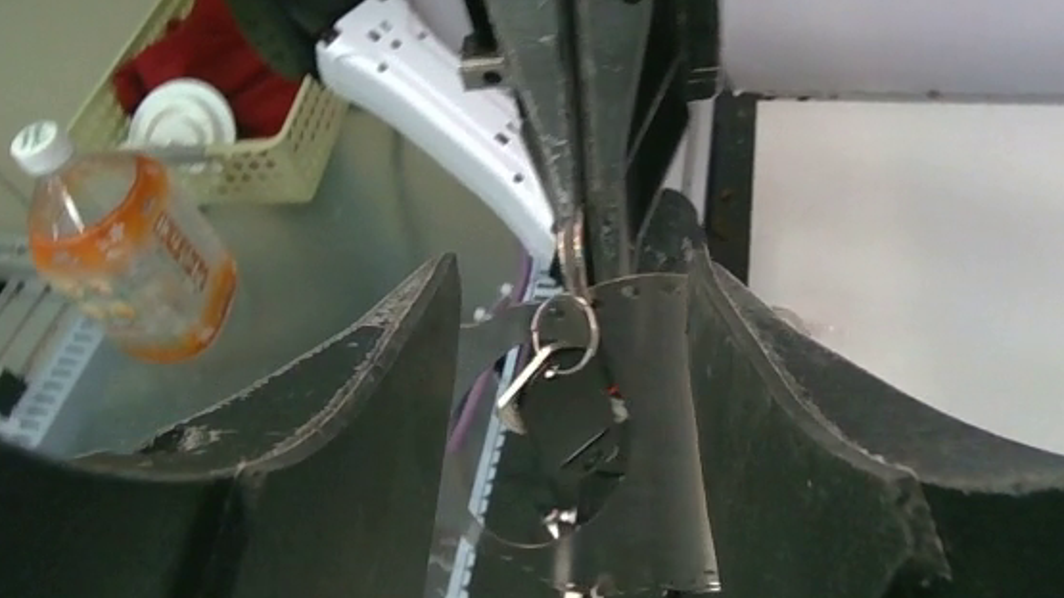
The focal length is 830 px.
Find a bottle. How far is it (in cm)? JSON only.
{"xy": [129, 255], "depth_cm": 53.4}
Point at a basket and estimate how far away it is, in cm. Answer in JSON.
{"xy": [259, 169], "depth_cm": 68.2}
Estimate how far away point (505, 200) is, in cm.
49.0
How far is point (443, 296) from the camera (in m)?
0.125
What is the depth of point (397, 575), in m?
0.096
